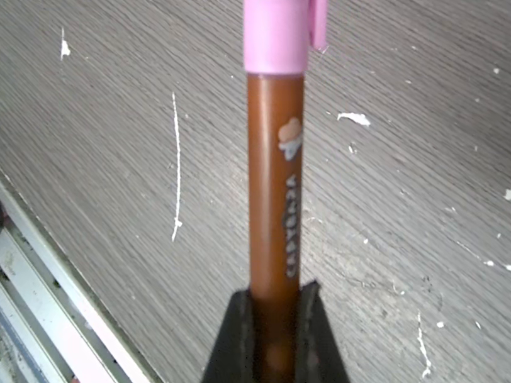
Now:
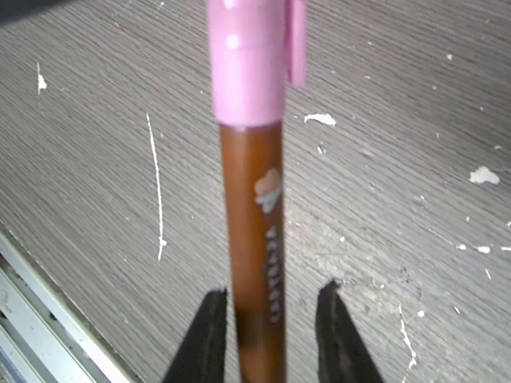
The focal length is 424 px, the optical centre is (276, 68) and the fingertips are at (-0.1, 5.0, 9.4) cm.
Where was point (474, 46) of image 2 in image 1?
out of view
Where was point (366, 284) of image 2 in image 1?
[386, 289]
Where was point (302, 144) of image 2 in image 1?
[332, 141]
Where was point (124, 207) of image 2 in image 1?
[141, 183]
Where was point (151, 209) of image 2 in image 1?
[169, 188]
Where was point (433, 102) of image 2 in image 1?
[474, 115]
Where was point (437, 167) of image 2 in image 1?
[472, 181]
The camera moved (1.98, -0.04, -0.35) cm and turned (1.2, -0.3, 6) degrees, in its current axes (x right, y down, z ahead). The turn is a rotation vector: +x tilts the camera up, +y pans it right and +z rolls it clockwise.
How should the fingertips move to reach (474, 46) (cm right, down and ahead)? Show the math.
Same point in image 1: out of view, so can't triangulate
Depth ~ 18.4 cm
Right of the camera = (x - centre x) * depth / focal length = (474 - 276) * 18.4 / 424 = 8.6 cm
Down from the camera = (y - centre y) * depth / focal length = (46 - 68) * 18.4 / 424 = -1.0 cm
Offset = (right, down, depth) - fingertips = (8.6, -1.0, 18.4) - (-0.1, 5.0, 9.4) = (8.7, -6.0, 9.0) cm
If I closed now, would that point be between the fingertips? no
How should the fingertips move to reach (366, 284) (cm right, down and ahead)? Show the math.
Same point in image 1: (386, 289)
Lens distortion: small
Without the rotation = (386, 289) rotated by (-1.2, 0.3, -6) degrees = (413, 288)
Parallax in x = 413 - 366 = 47 px
Pixels from centre = 413 - 276 = 137 px
Depth = (focal length * move right - pixels from centre * move ahead) / parallax = (424 * 1.98 - 137 * (-0.35)) / 47 = (839.52 - (-47.95)) / 47 = 887.47 / 47 = 18.9 cm
Right of the camera ~ 4.1 cm
Down from the camera ~ 9.0 cm
Offset = (right, down, depth) - fingertips = (4.1, 9.0, 18.9) - (-0.1, 5.0, 9.4) = (4.2, 4.0, 9.5) cm
If I closed now, would that point be between the fingertips? no
